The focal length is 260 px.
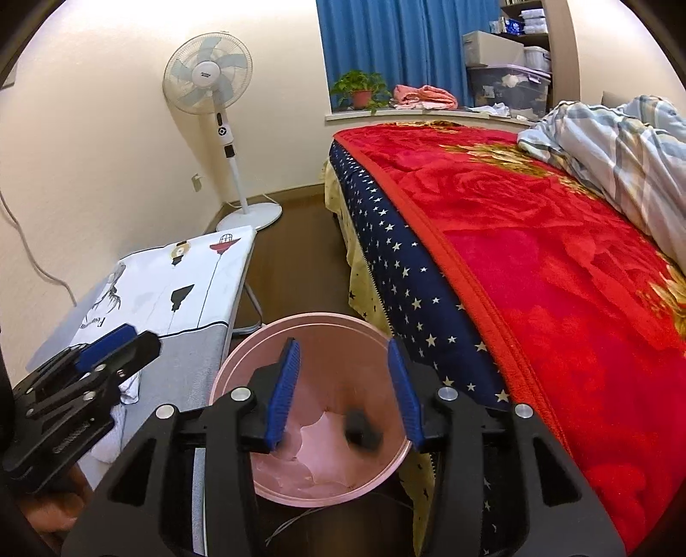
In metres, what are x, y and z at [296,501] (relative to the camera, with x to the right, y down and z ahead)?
(-0.044, 0.208, 0.182)

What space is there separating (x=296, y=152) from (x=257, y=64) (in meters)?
0.612

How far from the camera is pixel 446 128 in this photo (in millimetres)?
842

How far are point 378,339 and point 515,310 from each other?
19.3 cm

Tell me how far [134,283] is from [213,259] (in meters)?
0.234

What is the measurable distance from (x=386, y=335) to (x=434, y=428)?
0.285 metres

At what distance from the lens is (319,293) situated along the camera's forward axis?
0.955 metres

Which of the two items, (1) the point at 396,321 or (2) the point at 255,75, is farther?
(2) the point at 255,75

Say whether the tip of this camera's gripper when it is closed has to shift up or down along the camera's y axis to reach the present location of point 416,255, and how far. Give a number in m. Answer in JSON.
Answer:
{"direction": "up", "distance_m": 0.062}

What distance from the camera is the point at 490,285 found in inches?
7.33

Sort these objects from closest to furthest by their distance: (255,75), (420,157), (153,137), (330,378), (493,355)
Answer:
(493,355) < (330,378) < (420,157) < (153,137) < (255,75)

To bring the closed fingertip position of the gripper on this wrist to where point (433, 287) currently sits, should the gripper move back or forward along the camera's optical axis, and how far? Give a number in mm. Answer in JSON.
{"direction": "forward", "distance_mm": 90}

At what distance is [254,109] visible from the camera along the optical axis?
120.0cm

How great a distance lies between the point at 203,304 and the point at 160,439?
398 millimetres

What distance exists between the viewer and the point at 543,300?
159 millimetres

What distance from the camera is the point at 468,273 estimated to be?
20.2 cm

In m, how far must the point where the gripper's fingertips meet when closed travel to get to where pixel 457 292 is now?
0.116

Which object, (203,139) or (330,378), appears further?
(203,139)

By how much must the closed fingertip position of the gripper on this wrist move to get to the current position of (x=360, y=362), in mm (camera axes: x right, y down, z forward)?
(25, 81, 240)

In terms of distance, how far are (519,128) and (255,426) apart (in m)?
2.211

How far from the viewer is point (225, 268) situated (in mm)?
473

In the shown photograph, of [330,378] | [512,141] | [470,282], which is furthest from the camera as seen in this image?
[512,141]

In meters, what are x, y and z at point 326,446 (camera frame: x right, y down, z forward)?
(-0.032, 0.325, 0.445)

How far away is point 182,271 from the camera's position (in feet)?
1.636

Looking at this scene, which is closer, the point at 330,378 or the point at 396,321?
the point at 396,321

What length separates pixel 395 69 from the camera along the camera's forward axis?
1.579 meters

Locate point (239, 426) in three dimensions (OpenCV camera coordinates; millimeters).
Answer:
(-29, 41, 62)
